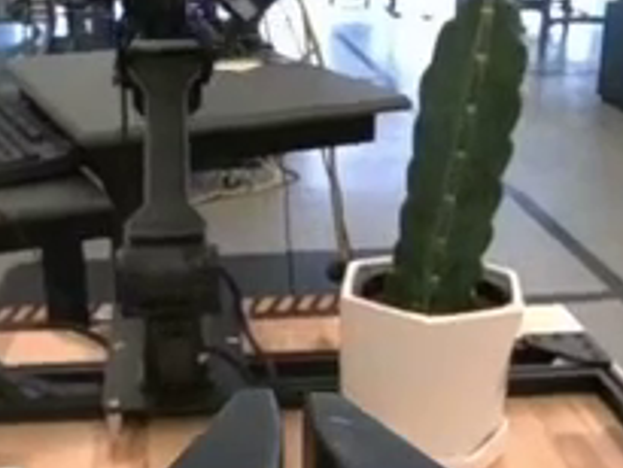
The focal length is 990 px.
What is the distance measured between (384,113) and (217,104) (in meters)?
0.233

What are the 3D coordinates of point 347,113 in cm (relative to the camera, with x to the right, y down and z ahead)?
(4.4, -16.3, 136.4)

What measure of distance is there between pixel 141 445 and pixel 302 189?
3080mm

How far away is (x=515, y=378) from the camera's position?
2.882 feet

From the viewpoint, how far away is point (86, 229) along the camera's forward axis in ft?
3.931

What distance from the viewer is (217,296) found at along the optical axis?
2.709 ft

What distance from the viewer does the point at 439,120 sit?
27.58 inches

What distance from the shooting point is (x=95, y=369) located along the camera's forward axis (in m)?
0.878

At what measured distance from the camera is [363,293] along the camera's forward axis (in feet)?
2.525

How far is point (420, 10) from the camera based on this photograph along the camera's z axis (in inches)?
211.15

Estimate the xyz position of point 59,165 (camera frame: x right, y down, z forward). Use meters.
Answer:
(-0.339, -0.091, 1.285)

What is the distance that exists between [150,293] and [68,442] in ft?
0.460

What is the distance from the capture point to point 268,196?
377.8 centimetres

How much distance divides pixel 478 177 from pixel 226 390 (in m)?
0.285

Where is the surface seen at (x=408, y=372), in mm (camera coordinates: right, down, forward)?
(67, 99, 710)

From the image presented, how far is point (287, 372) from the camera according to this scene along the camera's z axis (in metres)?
0.885
